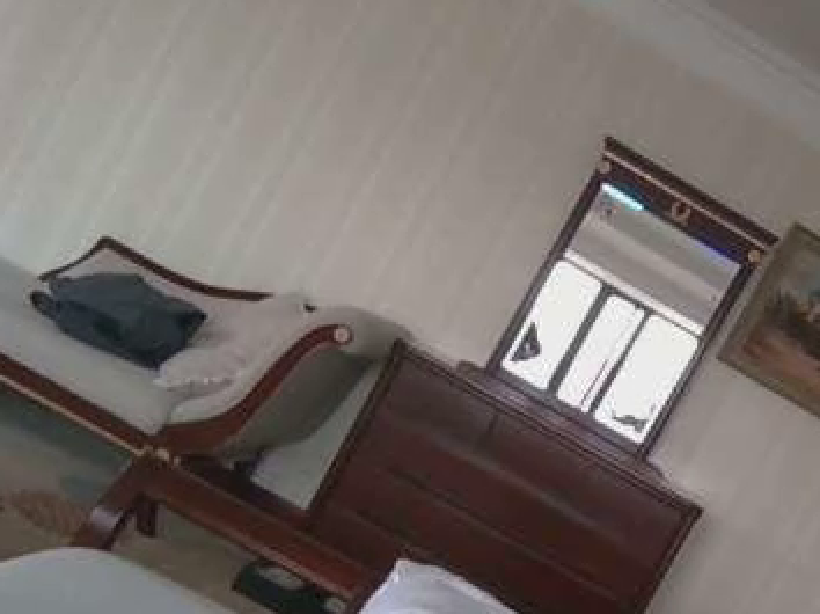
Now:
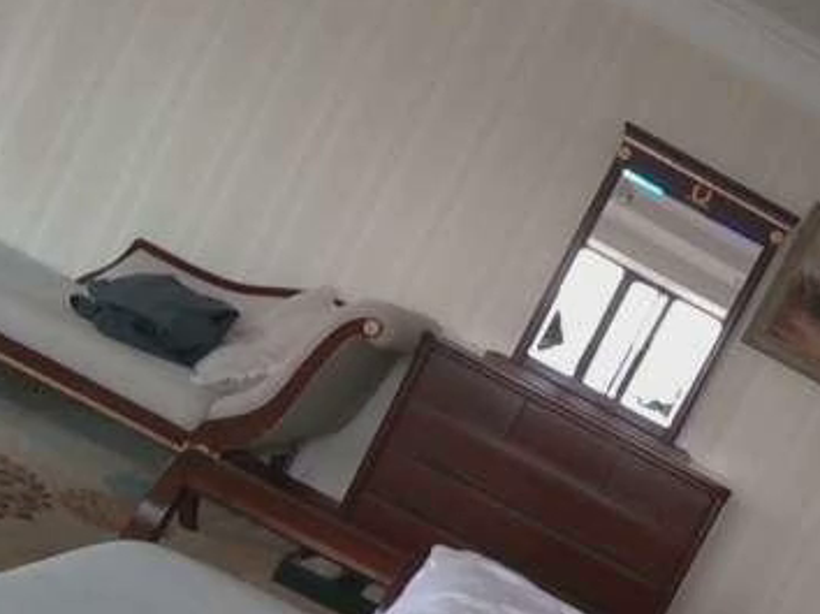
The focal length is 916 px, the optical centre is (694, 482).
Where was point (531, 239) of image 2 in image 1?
[508, 250]
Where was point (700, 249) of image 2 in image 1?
[678, 265]
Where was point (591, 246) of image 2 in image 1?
[569, 259]
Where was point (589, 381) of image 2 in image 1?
[563, 394]
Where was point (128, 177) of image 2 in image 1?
[96, 173]
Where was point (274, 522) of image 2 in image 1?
[233, 532]
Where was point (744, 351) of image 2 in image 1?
[719, 368]
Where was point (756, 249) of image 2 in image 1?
[733, 267]
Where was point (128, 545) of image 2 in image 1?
[78, 552]
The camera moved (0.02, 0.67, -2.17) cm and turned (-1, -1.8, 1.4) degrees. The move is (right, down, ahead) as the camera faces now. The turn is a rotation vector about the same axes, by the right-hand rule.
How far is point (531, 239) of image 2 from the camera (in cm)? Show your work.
Same point in image 1: (508, 250)
Lens distortion: small
Without the rotation = (508, 250) rotated by (1, 1.8, -1.4) degrees = (531, 239)
Disparity in x = 531 − 531 = 0 px, too small to triangulate
Depth ≈ 346.9 cm
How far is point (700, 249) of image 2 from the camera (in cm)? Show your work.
Same point in image 1: (678, 265)
Lens distortion: small
Without the rotation = (678, 265) rotated by (1, 1.8, -1.4) degrees = (701, 248)
Disparity in x = 701 − 700 = 1 px, too small to triangulate
Depth ≈ 346.1 cm
